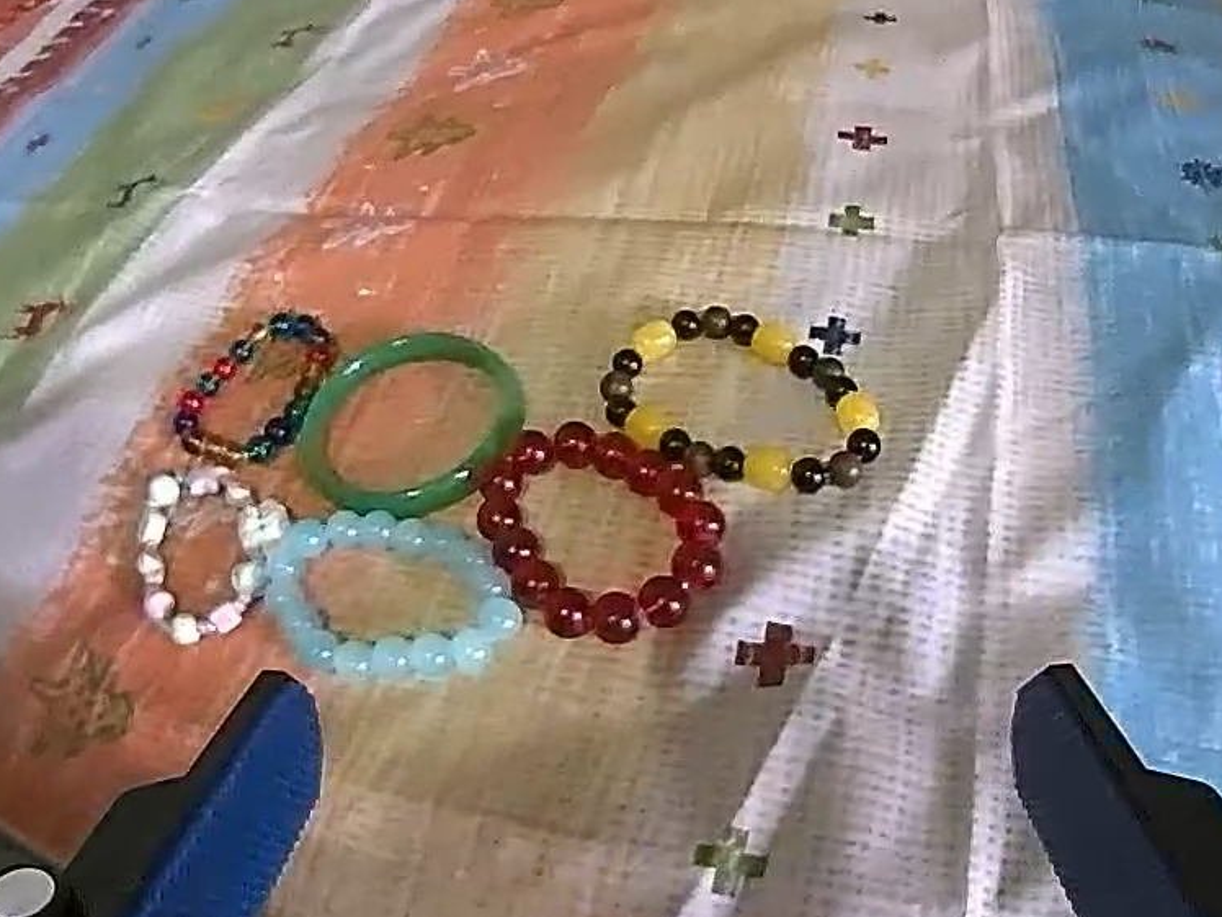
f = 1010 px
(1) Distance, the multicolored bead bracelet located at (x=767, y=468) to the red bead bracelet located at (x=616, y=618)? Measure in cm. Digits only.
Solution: 6.0
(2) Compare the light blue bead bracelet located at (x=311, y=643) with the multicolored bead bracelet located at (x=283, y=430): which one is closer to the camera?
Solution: light blue bead bracelet
